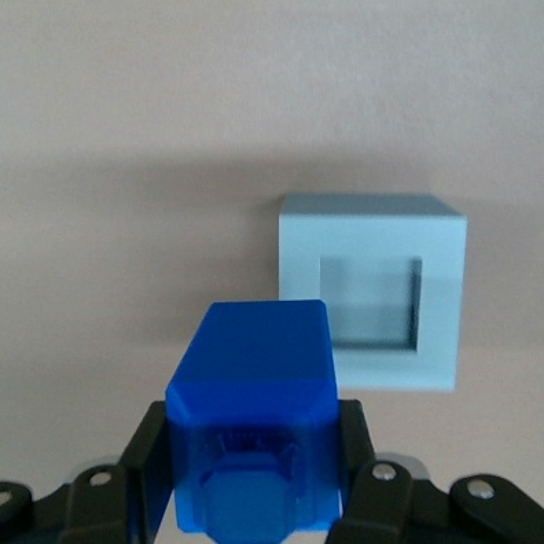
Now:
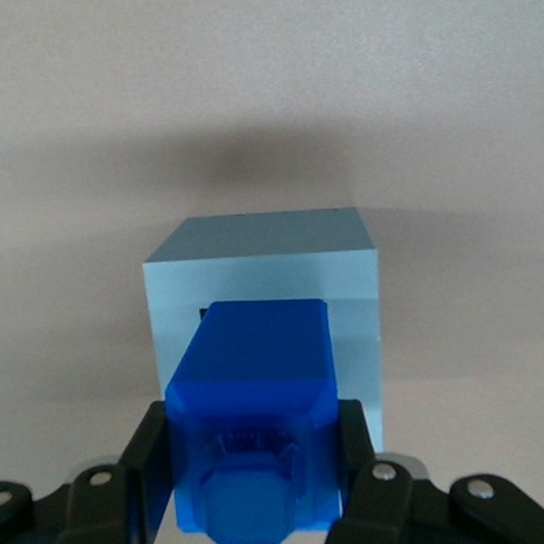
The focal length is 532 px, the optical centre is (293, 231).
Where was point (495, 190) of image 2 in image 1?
out of view
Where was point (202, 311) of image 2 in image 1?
[322, 260]
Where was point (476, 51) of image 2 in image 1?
[542, 73]
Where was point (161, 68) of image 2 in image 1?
[280, 66]
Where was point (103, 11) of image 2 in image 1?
[238, 16]
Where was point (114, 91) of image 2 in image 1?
[239, 82]
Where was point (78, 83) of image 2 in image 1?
[209, 73]
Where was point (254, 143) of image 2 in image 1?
[351, 135]
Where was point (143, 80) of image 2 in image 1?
[264, 75]
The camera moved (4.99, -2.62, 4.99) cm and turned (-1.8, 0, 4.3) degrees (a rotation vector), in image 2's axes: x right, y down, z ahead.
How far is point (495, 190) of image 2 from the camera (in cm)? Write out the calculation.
In image 1: out of view, so can't triangulate
Estimated depth ≈ 27.2 cm
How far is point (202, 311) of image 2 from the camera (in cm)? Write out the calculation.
In image 1: (322, 260)
Lens distortion: small
Corrected for the turn = (322, 260) rotated by (1.8, 0, -4.3) degrees = (323, 241)
Disparity in x = 323 − 202 = 121 px
Pixels from centre = 323 − 293 = 30 px
Depth = (focal length × move right − pixels from centre × move ahead) ÷ disparity = (532 × 4.99 − 30 × 4.99) ÷ 121 = (2654.68 − 149.7) ÷ 121 = 2504.98 ÷ 121 = 20.7 cm
